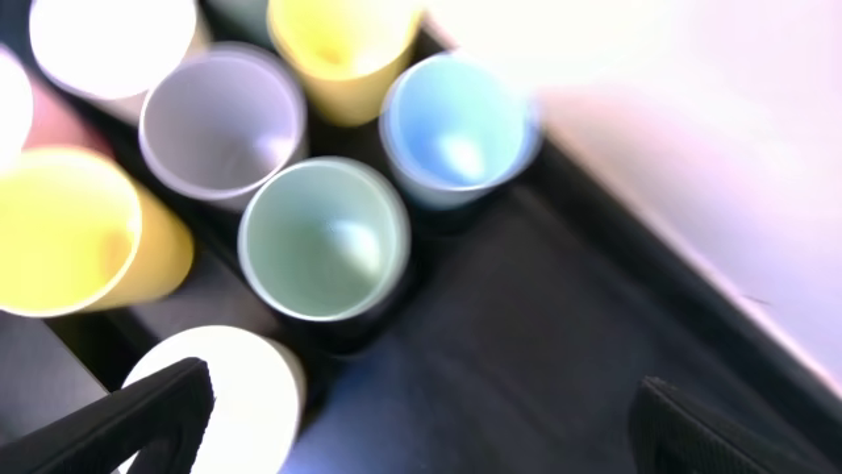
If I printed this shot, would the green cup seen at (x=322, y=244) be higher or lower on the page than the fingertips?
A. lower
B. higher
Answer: B
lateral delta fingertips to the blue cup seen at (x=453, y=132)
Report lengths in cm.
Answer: Right by 1.7 centimeters.
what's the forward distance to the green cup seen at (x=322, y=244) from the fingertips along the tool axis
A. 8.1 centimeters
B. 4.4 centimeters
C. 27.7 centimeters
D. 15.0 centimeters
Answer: D
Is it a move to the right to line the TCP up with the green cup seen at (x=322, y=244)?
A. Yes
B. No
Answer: B
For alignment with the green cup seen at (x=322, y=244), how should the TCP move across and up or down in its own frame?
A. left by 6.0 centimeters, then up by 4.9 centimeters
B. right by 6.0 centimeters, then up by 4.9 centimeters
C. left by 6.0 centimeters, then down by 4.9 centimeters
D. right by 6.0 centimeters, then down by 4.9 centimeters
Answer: C
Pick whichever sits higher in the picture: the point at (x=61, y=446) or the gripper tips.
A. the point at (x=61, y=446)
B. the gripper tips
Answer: B
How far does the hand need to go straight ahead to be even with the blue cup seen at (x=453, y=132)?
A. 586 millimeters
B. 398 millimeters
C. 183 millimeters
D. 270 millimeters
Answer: C
